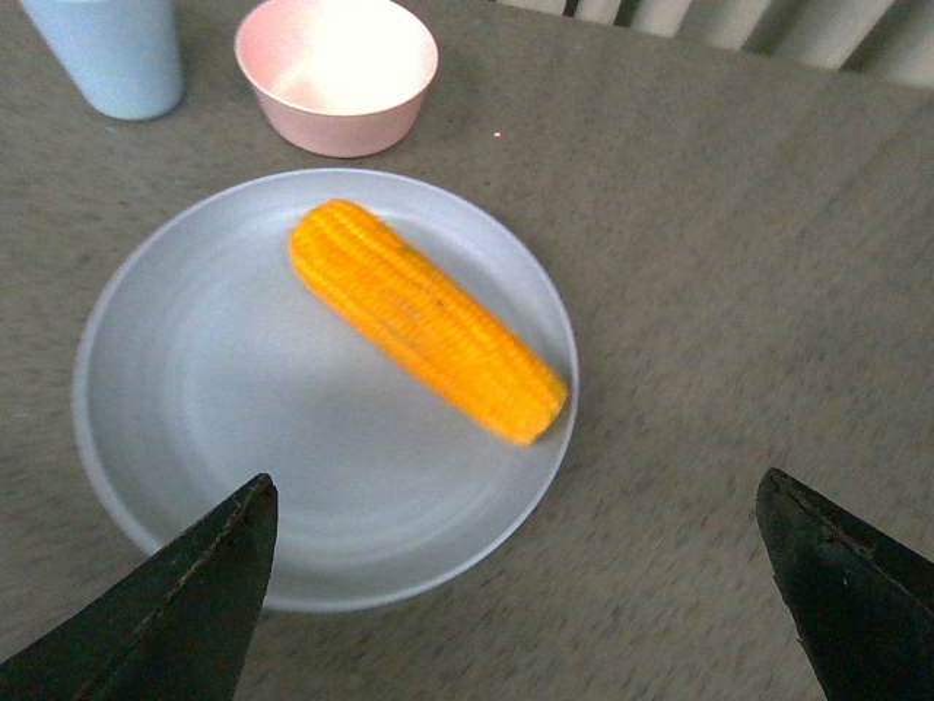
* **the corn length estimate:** 150 mm.
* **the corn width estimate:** 45 mm.
